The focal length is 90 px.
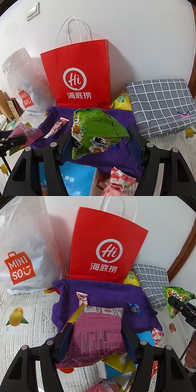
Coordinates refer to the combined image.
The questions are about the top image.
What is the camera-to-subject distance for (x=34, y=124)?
13.66 inches

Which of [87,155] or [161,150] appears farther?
[87,155]

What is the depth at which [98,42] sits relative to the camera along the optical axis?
227 mm

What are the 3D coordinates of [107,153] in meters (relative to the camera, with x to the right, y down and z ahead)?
(0.026, 0.156, 0.226)

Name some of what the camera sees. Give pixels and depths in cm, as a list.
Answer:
- yellow packet (121, 101): 34.7 cm
- red paper bag (78, 75): 28.7 cm
- folded grey checked cloth (161, 105): 29.7 cm
- pink candy stick (58, 126): 29.7 cm
- white plastic bag (24, 78): 27.4 cm
- green snack bag (95, 129): 8.6 cm

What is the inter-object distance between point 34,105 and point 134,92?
1.408 ft

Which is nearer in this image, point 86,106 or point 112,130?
point 112,130

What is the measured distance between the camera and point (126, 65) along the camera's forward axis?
355 mm

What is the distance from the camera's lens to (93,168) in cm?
15.4

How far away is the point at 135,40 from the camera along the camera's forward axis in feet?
0.937

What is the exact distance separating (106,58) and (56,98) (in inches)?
10.00

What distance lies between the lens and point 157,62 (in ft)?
1.052

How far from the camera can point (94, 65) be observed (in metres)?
0.267

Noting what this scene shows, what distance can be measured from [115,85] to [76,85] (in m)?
0.185

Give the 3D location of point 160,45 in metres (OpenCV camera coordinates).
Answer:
(0.251, -0.222, 0.273)

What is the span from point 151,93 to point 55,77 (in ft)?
1.215

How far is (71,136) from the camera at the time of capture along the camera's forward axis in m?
0.092

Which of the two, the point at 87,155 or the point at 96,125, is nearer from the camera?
the point at 96,125
